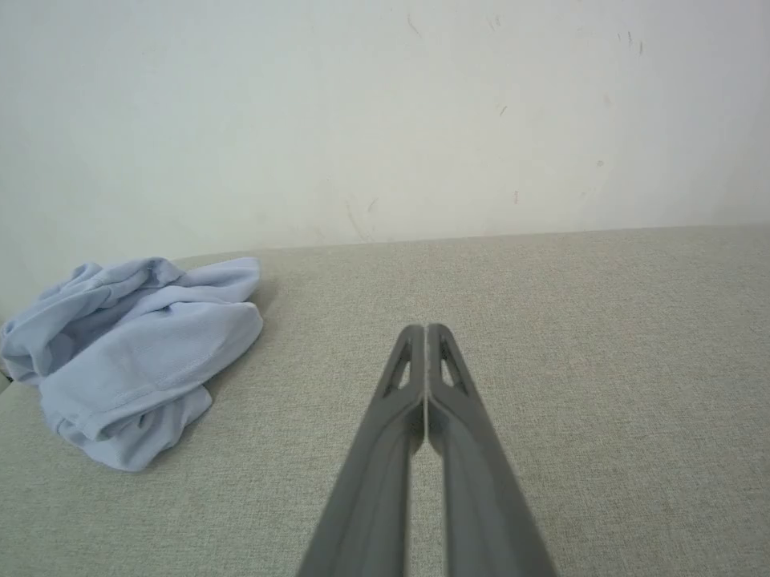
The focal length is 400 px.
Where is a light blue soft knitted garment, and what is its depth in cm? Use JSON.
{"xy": [133, 331], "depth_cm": 26.2}
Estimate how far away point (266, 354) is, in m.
0.321
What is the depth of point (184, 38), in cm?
48.9
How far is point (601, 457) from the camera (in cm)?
23.4
